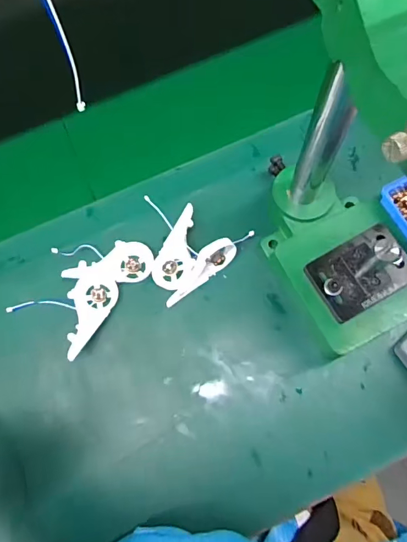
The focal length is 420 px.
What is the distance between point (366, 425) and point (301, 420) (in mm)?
68

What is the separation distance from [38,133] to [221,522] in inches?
19.47

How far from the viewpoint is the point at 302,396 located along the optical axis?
1.414ft

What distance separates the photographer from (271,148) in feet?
1.645

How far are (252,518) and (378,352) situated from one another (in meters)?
0.209

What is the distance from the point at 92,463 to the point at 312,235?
32.1cm

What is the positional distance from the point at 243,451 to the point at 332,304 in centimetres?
17.1

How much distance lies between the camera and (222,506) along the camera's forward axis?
0.410 metres

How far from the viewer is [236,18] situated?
780 mm

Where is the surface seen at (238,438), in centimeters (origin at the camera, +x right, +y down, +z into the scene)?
(3.6, 16.9, 42.6)

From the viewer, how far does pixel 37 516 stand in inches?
15.99

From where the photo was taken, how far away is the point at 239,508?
16.18 inches

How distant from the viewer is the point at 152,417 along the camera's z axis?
43.2 centimetres

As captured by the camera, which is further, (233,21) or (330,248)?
(233,21)

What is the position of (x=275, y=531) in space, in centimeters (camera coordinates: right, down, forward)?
(7.3, 26.1, 42.4)

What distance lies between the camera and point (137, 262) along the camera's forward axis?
1.556 feet

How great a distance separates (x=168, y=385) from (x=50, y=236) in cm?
21.6

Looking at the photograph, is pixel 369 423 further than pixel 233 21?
No

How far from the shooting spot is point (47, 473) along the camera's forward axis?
0.419m

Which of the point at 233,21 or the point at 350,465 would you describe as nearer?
the point at 350,465

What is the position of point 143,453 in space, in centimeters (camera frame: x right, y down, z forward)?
(-6.0, 18.3, 42.2)
